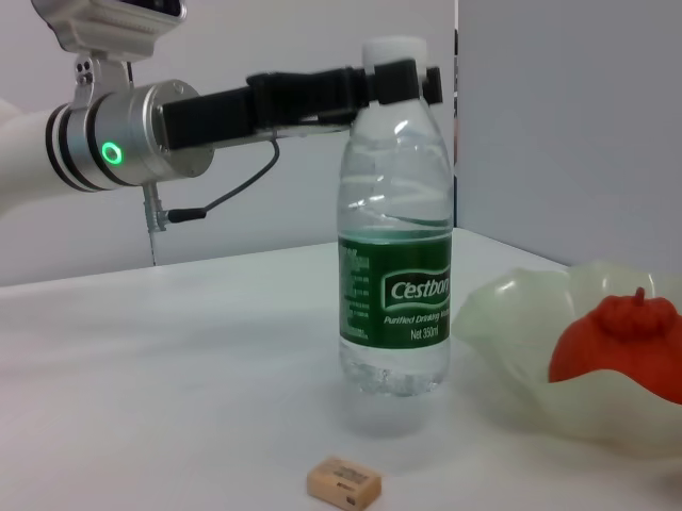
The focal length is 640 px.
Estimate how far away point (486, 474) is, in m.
0.345
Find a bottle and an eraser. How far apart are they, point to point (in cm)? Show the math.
Bottle: at (396, 201), depth ≈ 31.6 cm
Eraser: at (342, 483), depth ≈ 32.0 cm
Difference across the image ≈ 14.2 cm
Depth difference = 32.0 - 31.6 = 0.4 cm
Straight-line distance = sqrt(difference across the image^2 + depth difference^2) = sqrt(14.2^2 + 0.4^2) = 14.2 cm
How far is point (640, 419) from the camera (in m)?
0.323
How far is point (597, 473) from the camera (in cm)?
34.2
